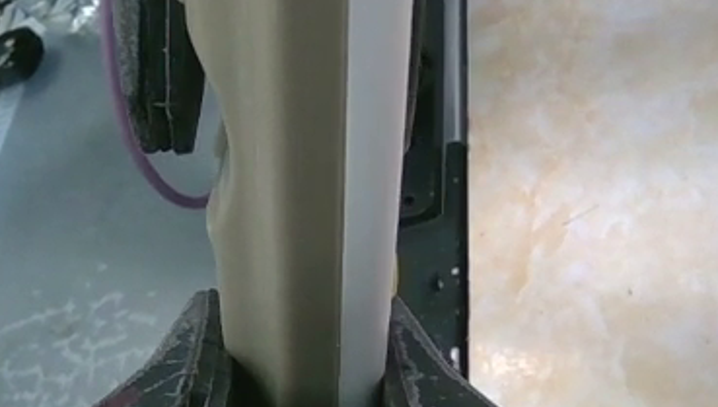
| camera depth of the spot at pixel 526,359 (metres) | 0.385 |
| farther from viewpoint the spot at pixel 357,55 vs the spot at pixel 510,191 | spot at pixel 510,191 |
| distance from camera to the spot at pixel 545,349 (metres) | 0.383 |
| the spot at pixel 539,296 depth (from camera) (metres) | 0.399 |
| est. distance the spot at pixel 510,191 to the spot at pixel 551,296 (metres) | 0.066 |
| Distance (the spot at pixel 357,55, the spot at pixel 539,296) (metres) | 0.337 |
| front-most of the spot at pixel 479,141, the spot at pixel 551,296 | spot at pixel 551,296 |
